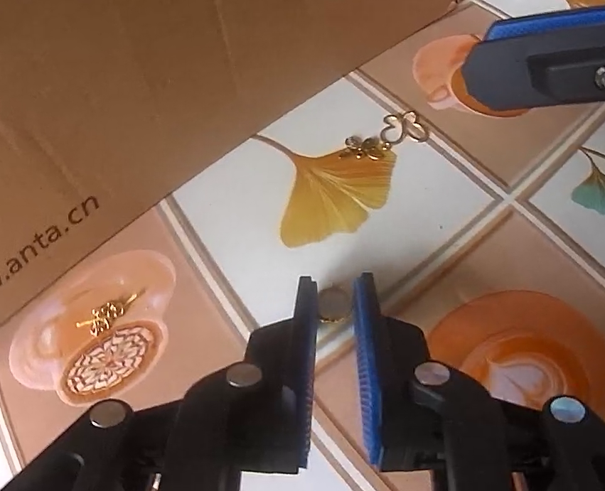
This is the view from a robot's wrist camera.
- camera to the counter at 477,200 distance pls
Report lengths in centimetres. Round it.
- 14 cm
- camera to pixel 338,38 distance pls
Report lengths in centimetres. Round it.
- 16 cm
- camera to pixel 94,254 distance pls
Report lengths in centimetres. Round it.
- 15 cm
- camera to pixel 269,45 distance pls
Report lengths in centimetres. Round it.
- 14 cm
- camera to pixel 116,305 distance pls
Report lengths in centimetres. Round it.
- 14 cm
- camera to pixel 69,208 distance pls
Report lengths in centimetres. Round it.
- 13 cm
